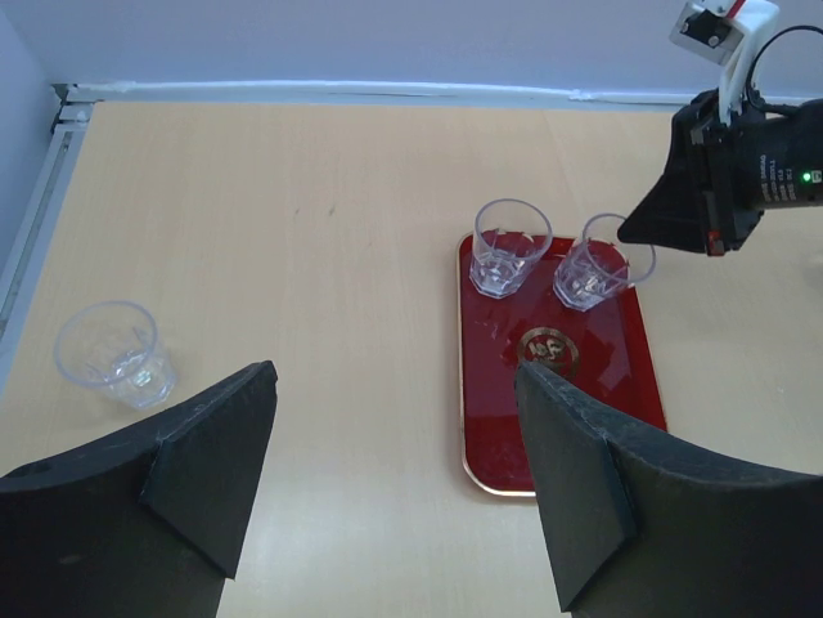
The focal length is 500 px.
**To get the gold emblem out of the picture by the shortest sideways route, do I slide it right or left?**
right

**If the gripper swept sideways toward the gold emblem, which of its sides, right or left, would the gripper reach last, as seen from the camera?**
right

